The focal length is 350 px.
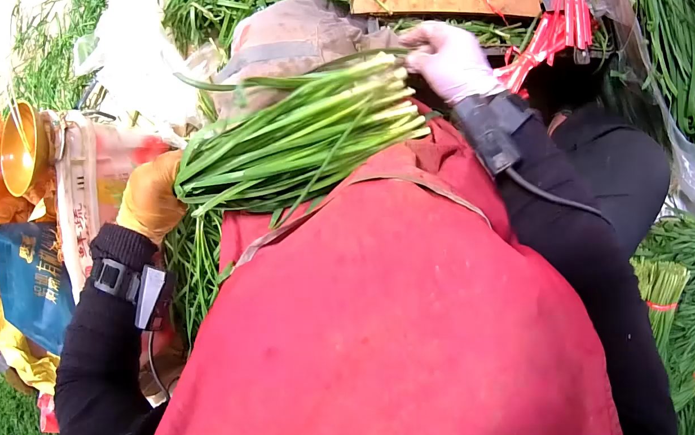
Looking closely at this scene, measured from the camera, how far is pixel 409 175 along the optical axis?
0.293 meters

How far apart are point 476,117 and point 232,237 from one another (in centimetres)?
29.9

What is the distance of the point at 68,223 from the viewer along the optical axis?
501mm

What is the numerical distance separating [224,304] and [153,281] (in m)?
0.135

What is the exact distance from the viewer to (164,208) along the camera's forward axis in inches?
13.49

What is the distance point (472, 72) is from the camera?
30.7 cm

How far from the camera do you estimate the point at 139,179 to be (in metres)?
0.327

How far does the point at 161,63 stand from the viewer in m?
0.690

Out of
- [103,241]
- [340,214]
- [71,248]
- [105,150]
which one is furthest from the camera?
[105,150]

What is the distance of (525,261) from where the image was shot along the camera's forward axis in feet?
0.649

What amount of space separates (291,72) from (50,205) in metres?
0.671

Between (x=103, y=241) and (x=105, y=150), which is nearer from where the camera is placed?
(x=103, y=241)

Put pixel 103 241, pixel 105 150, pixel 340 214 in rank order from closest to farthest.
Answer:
pixel 340 214, pixel 103 241, pixel 105 150

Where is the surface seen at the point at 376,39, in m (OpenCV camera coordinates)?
(0.039, -0.230, 0.412)

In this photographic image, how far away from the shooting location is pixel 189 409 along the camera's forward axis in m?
0.165

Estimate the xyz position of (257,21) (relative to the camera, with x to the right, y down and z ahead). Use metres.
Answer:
(-0.113, -0.241, 0.375)

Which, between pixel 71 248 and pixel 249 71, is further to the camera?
pixel 71 248

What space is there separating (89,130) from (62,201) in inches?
6.03

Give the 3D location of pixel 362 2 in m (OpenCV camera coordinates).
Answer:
(0.027, -0.349, 0.495)

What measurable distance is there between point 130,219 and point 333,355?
280mm

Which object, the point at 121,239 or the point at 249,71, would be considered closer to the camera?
the point at 121,239

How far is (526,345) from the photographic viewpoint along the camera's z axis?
0.166m

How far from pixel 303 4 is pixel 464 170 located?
1.011 feet
